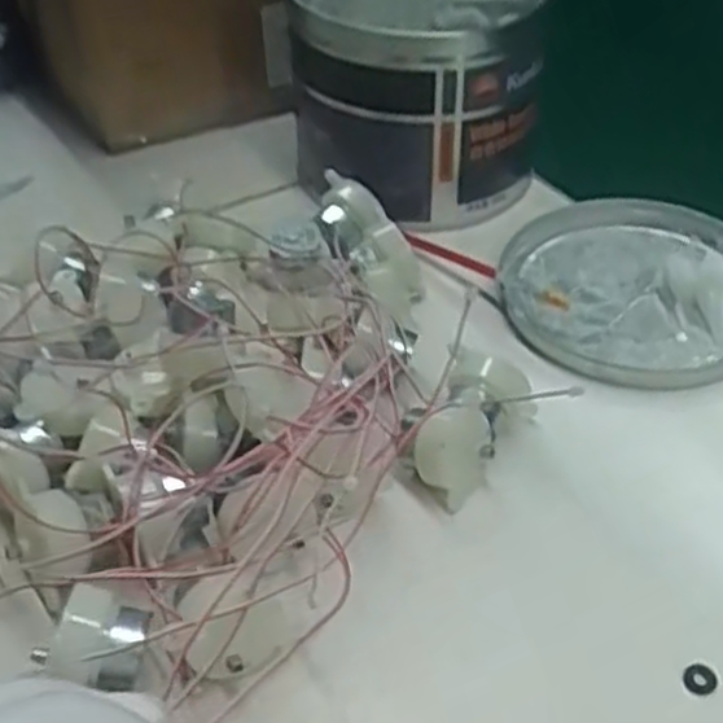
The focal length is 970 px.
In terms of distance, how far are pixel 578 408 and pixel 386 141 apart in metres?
0.17

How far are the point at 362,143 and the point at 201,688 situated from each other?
0.910 ft

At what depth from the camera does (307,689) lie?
301 millimetres

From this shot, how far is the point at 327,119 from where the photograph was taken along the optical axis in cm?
48.8

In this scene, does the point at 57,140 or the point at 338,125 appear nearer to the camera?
the point at 338,125

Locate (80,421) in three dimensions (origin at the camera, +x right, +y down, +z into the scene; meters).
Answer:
(-0.101, 0.022, 0.360)

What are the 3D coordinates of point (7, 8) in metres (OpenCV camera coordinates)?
(-0.198, -0.197, 0.573)

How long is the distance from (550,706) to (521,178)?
307mm

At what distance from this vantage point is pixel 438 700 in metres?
0.30

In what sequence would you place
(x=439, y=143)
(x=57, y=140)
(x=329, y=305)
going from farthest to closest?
(x=57, y=140) → (x=439, y=143) → (x=329, y=305)

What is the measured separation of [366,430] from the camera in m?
0.34

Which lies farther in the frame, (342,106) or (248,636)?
(342,106)

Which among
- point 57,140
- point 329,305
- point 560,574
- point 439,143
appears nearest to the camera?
point 560,574

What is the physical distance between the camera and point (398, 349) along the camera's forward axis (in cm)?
38.9

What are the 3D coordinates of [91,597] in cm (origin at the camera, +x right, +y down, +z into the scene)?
(-8.2, 7.2, 30.0)

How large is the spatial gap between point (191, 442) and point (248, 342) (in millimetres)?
42

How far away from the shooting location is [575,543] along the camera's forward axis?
1.139 feet

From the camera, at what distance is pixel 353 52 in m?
0.46

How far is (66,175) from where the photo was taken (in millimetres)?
530

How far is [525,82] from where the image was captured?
0.47 m

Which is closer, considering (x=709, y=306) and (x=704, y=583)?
(x=704, y=583)

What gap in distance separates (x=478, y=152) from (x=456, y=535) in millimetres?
211

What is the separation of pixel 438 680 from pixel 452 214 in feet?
0.85
